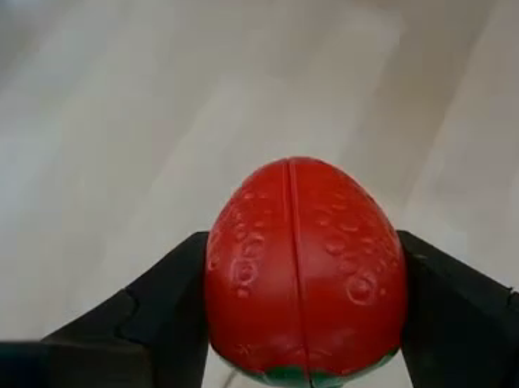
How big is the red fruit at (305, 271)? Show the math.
Real span: about 4.1 cm
Opposite edges: (305, 158), (305, 371)
Span in pixels = 371 - 158 = 213 px
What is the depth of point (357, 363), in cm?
7.6
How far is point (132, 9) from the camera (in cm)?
33.0
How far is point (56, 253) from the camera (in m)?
0.259
